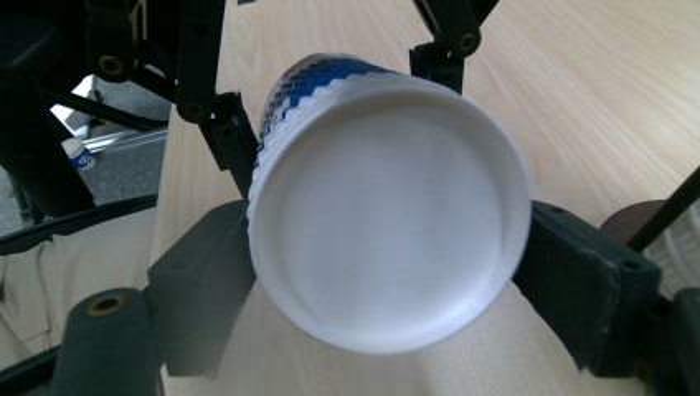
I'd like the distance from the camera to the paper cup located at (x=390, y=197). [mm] ~66mm
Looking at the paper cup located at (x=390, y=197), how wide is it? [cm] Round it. ~5cm
